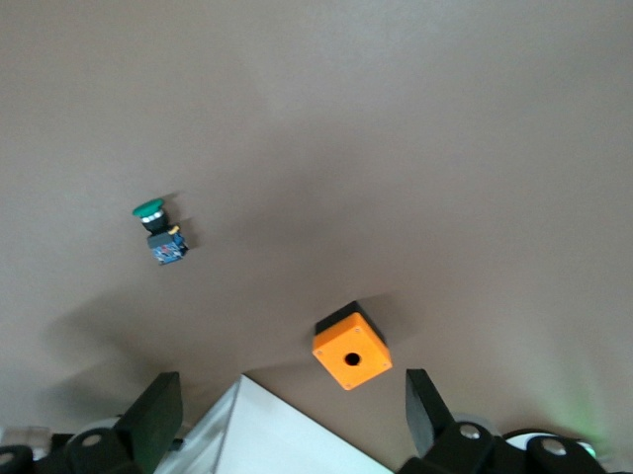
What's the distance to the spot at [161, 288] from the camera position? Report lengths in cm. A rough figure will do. 53 cm.
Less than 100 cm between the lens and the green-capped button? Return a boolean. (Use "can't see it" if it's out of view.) True
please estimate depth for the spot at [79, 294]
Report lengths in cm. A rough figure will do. 54 cm.
